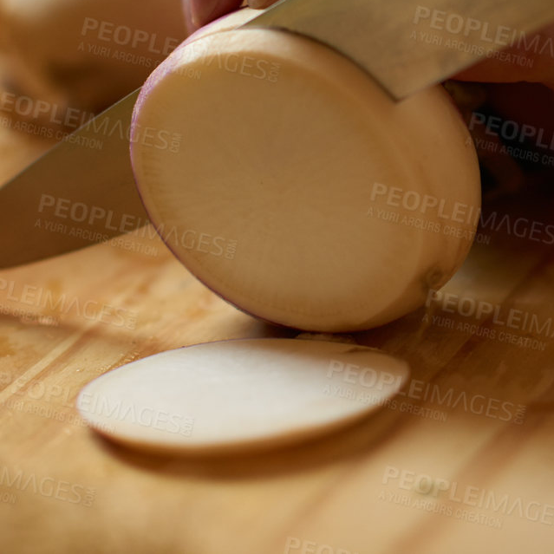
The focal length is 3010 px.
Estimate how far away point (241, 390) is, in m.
0.658
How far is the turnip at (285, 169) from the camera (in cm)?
67.0
